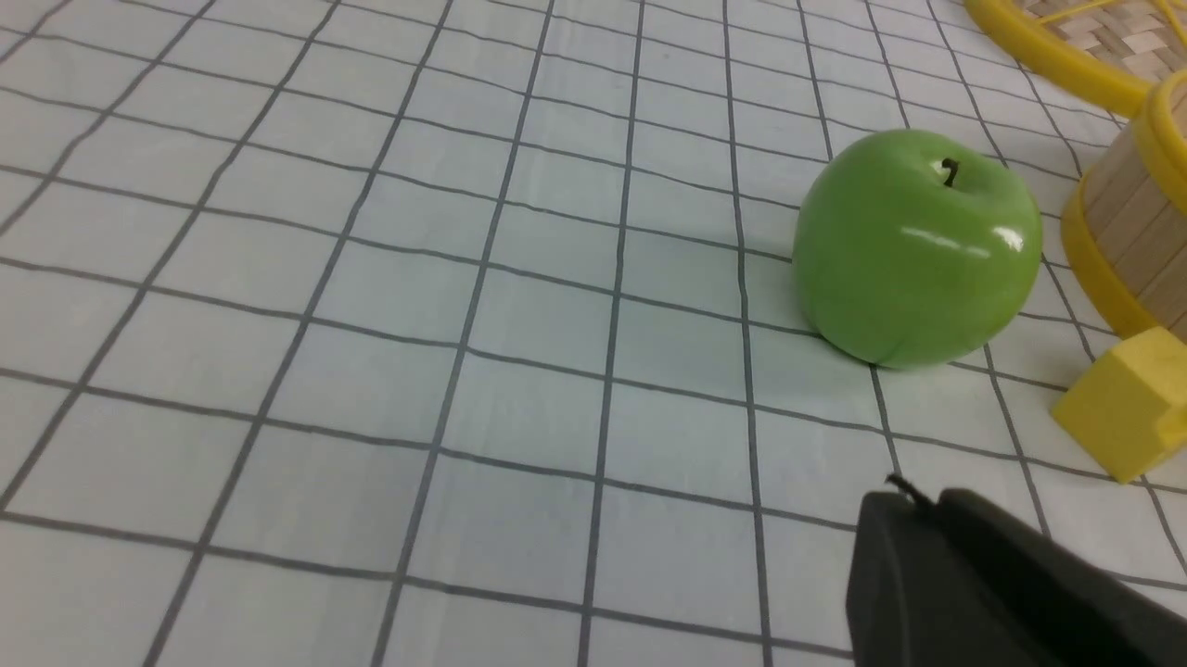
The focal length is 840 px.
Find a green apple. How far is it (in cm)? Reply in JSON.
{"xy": [921, 225], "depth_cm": 26.0}
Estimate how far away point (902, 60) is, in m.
0.487
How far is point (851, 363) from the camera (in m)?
0.302
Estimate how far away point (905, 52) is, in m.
0.496
